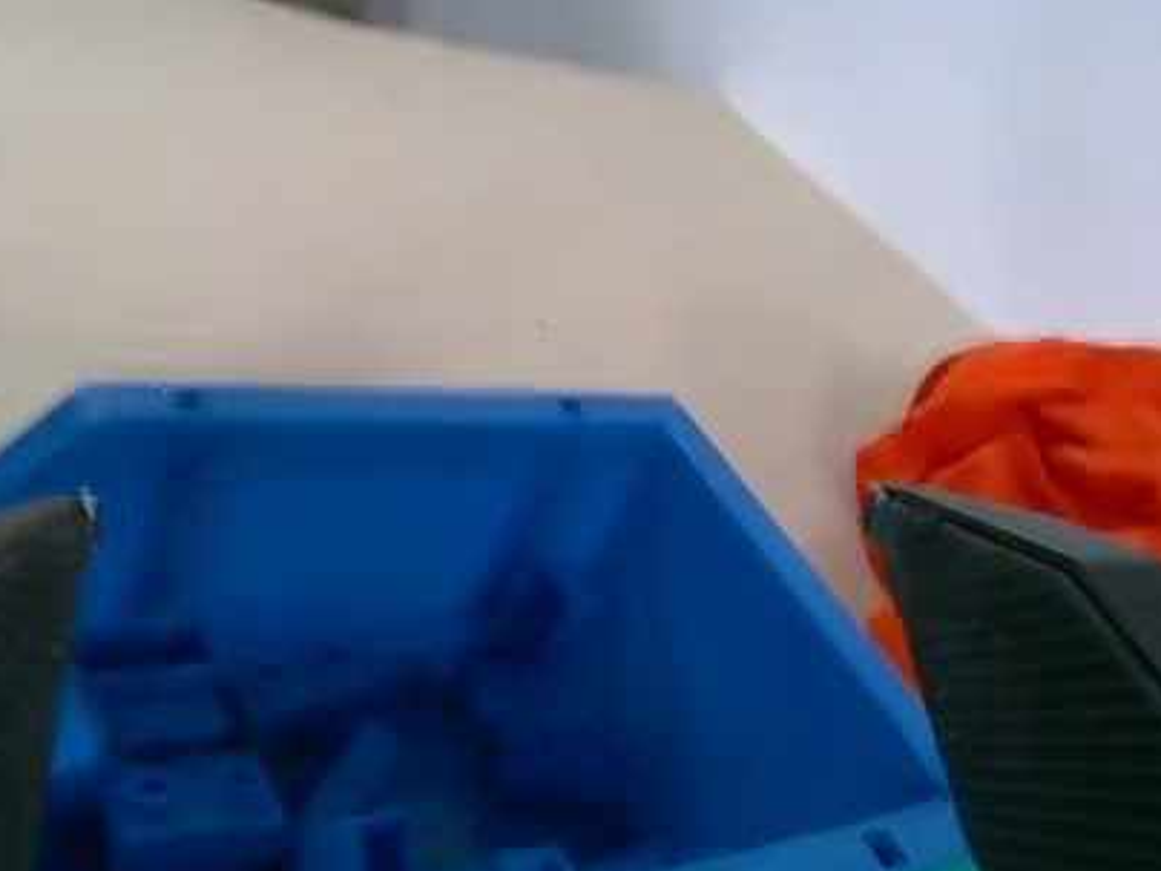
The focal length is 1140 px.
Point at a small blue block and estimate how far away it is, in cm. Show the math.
Location: (202, 814)
Opposite edges: (109, 822), (281, 808)
Size in the image = sqrt((281 - 109)^2 + (822 - 808)^2) = 173 px
Actual size: about 3.1 cm
Distance = focal length * actual size / size in the image = 1140 * 3.1 / 173 = 20.4 cm
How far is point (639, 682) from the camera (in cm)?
25.5
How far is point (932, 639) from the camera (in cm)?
9.4
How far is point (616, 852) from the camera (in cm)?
23.4
